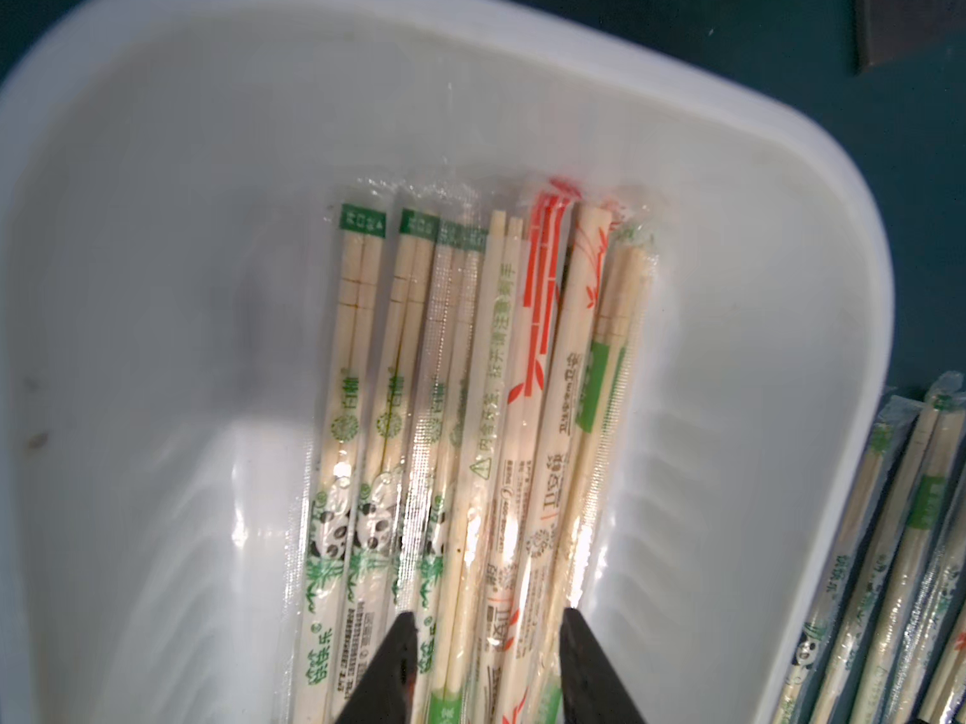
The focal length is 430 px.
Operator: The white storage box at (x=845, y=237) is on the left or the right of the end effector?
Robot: Right
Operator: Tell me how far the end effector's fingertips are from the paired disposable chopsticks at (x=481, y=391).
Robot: 5.4 centimeters
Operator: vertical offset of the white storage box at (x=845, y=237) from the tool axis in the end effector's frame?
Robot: Up by 7.0 centimeters
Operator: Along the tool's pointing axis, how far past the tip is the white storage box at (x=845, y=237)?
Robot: 2.5 centimeters
